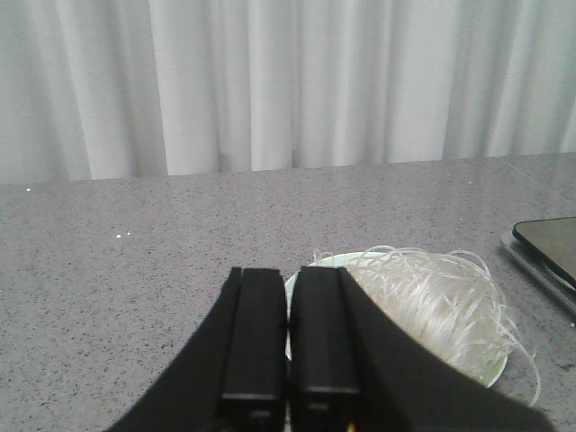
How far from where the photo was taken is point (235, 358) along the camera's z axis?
0.079 metres

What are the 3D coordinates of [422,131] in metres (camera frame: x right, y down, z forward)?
(0.219, -0.105, 0.724)

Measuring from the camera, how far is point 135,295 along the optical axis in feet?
1.399

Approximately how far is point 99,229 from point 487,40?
63.3 cm

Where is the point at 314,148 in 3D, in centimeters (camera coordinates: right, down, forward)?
(4.3, -7.9, 74.1)

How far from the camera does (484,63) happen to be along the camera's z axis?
27.99 inches

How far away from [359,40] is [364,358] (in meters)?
0.629

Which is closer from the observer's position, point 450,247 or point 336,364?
point 336,364

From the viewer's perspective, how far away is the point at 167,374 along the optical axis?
0.236 feet

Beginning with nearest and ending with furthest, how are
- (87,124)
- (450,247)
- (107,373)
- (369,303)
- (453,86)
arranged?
1. (369,303)
2. (107,373)
3. (450,247)
4. (87,124)
5. (453,86)

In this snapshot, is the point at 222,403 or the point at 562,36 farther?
the point at 562,36

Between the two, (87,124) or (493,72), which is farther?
(493,72)

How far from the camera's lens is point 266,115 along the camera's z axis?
676mm

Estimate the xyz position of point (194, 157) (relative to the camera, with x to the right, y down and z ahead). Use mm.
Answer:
(-149, -60, 698)

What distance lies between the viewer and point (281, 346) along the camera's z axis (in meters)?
0.084

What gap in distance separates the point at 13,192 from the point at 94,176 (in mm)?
110

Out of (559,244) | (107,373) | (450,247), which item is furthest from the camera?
(450,247)

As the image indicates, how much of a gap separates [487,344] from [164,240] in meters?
0.364

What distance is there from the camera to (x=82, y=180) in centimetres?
68.8

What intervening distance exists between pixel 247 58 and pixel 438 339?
1.642 feet

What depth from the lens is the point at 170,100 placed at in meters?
0.651

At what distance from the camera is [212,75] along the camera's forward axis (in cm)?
66.7

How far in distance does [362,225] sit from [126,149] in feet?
1.282
